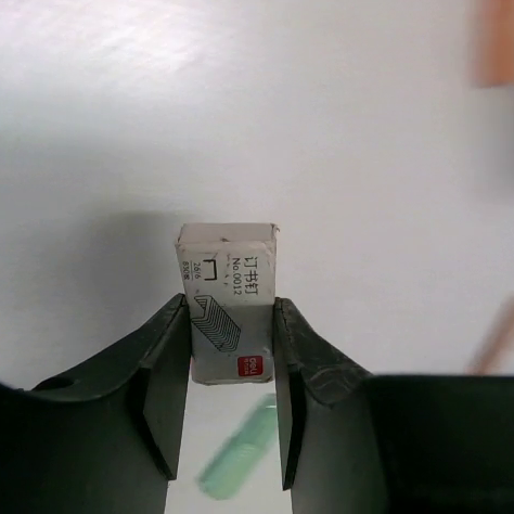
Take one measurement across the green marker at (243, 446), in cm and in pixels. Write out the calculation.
Physical size ≈ 2.5 cm
Edge pixels: (231, 437), (259, 459)
Size in the image = √((259 − 231)² + (459 − 437)²) = 36 px
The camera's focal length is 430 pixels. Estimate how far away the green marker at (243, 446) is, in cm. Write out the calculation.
Distance = focal length × physical size / size in the image = 430 × 2.5 / 36 = 29.9 cm
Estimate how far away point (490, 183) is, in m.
0.28
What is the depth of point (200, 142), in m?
0.21
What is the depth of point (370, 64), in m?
0.22
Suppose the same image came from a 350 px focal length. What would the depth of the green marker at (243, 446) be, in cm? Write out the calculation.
Distance = focal length × physical size / size in the image = 350 × 2.5 / 36 = 24.3 cm
